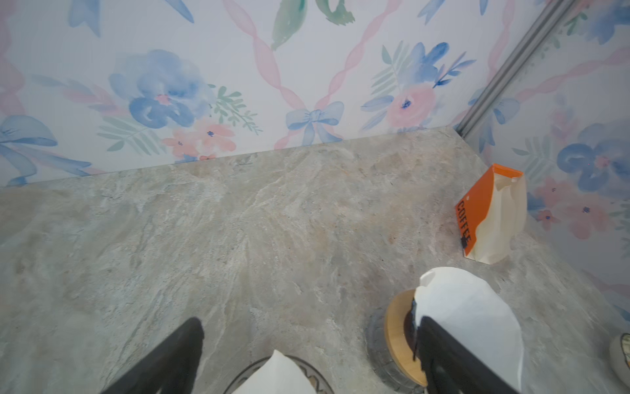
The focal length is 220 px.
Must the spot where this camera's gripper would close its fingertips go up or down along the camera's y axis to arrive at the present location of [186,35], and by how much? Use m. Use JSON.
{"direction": "up", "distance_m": 0.295}

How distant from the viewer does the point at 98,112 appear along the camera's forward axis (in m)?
0.391

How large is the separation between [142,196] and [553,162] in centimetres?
93.3

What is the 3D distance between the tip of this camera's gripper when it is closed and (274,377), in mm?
118

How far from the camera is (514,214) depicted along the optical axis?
394mm

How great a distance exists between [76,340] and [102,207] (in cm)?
21.8

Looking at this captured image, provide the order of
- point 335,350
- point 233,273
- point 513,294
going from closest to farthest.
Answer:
point 335,350 < point 233,273 < point 513,294

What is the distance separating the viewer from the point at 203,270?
38.7 cm

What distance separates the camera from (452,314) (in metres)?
0.224

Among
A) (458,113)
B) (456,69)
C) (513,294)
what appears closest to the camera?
(513,294)

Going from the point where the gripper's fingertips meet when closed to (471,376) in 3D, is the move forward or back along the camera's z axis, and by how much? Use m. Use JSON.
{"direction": "back", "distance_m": 0.030}

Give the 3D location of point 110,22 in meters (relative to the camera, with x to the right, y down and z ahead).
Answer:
(-0.283, -0.236, 0.312)

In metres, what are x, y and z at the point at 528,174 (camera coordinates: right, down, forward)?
(0.575, -0.065, 0.582)

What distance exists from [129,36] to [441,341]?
1.603 ft

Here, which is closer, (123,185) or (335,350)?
(335,350)

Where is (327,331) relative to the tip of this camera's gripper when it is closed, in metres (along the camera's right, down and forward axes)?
(0.029, 0.146, 0.263)

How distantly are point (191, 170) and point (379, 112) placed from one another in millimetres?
481

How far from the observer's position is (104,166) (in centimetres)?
47.0

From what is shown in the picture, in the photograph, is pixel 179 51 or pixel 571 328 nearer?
pixel 179 51

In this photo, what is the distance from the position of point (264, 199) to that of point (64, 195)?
1.269 ft

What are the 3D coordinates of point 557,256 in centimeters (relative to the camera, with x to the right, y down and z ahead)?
(54.2, 11.3, 48.3)

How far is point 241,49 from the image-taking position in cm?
38.4

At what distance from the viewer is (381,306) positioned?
386 millimetres

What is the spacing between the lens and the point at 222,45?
372mm

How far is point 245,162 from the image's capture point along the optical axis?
526 mm

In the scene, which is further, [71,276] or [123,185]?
[123,185]

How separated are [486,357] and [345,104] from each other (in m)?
0.488
